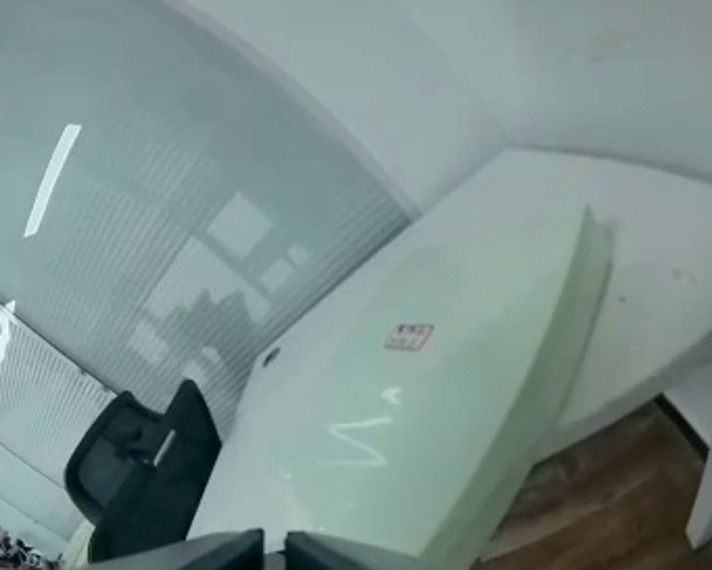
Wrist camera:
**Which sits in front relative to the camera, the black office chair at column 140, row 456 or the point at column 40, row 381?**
the black office chair at column 140, row 456

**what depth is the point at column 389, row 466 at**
19.2 centimeters

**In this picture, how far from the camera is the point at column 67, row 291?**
74.2 centimeters

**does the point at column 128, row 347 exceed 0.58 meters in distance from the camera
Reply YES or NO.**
YES

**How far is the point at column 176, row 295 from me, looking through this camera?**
79.8 centimeters

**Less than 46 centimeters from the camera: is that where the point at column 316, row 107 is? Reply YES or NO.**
NO

